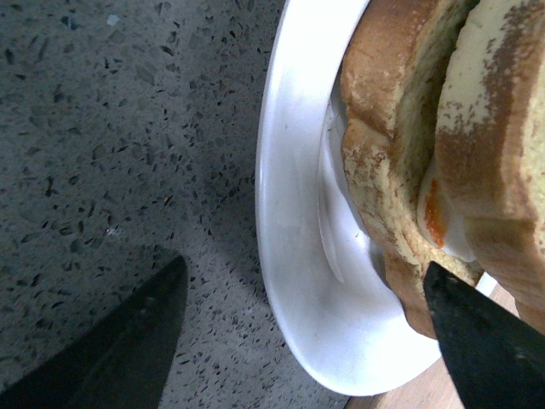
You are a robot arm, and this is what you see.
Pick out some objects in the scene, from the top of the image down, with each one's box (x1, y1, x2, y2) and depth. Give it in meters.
1. white plate: [256, 0, 440, 396]; 0.110 m
2. bread sandwich: [341, 0, 545, 337]; 0.077 m

